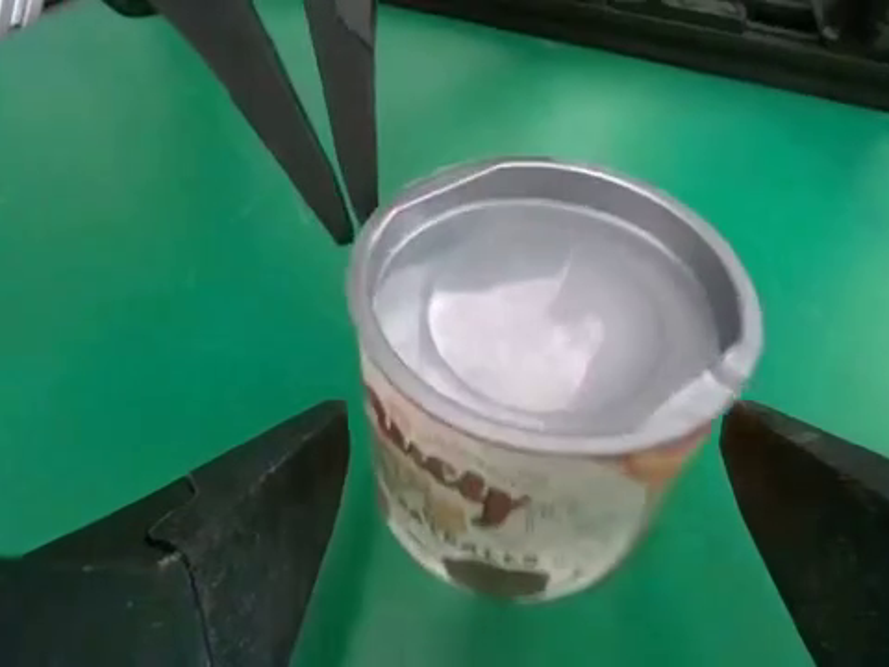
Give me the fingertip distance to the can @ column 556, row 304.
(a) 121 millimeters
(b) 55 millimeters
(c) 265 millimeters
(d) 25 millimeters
d
